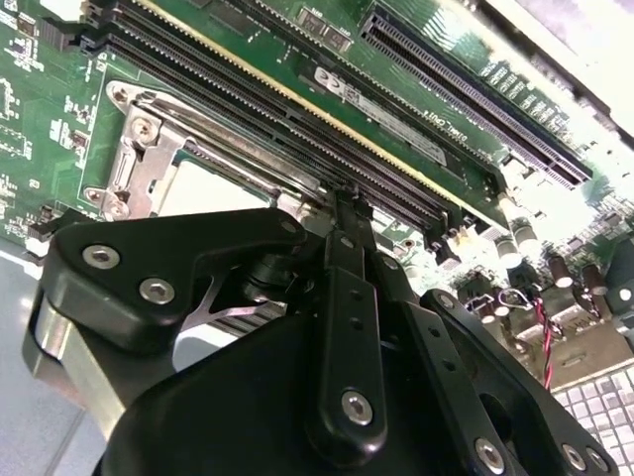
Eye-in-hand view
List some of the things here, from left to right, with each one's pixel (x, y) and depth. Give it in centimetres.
green computer motherboard: [351, 65], 12.3 cm
green RAM module: [446, 152], 12.9 cm
red and black wire: [548, 326], 15.7 cm

